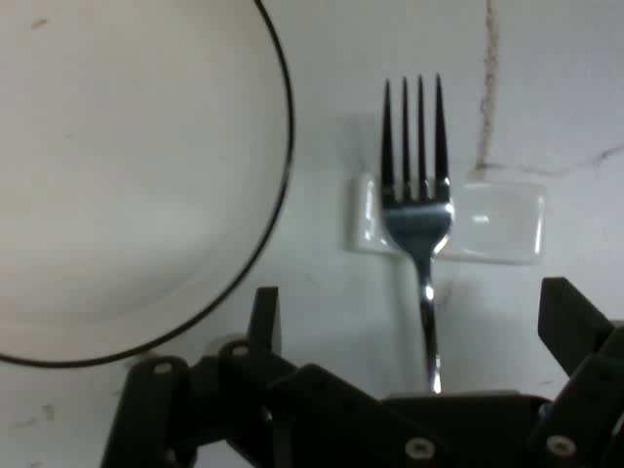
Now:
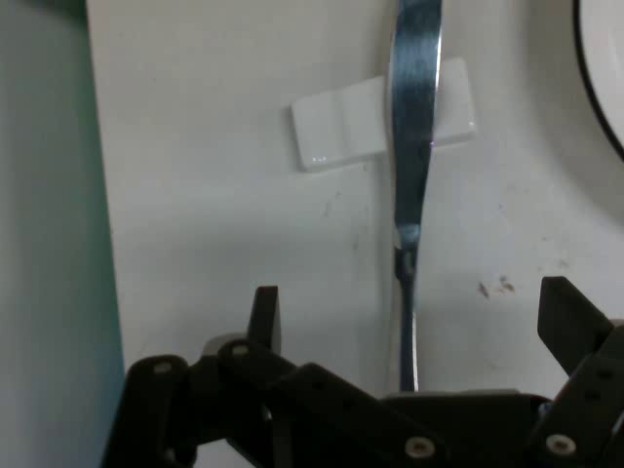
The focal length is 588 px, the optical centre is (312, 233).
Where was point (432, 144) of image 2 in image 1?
out of view
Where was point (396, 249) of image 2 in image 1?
out of view
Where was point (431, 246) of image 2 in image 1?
out of view
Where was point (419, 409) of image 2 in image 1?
on the gripper
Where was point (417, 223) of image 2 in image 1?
out of view
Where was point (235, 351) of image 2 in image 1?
on the gripper
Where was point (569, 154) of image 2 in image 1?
out of view
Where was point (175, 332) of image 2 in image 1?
out of view
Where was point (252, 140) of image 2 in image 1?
out of view
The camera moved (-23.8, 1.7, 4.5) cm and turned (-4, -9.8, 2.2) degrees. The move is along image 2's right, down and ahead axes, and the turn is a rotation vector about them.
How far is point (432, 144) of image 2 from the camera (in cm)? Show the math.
In image 1: out of view, so can't triangulate
Depth ≈ 24.5 cm
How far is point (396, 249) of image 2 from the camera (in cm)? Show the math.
In image 1: out of view, so can't triangulate
Depth ≈ 25.6 cm
